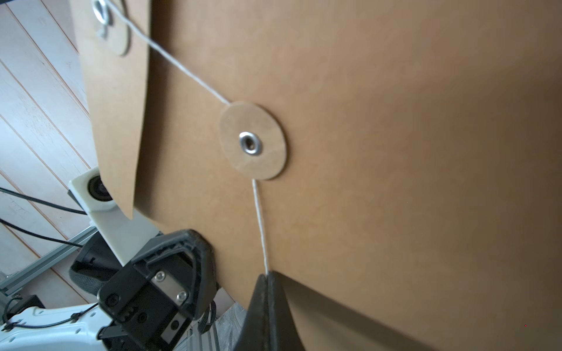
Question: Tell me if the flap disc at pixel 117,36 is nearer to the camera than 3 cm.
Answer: no

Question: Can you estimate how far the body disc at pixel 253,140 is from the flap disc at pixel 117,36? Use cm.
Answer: 5.7

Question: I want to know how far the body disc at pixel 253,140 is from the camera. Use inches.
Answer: 2.4

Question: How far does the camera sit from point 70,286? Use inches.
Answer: 20.3

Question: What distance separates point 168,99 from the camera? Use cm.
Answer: 7.3

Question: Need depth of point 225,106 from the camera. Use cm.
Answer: 6.1

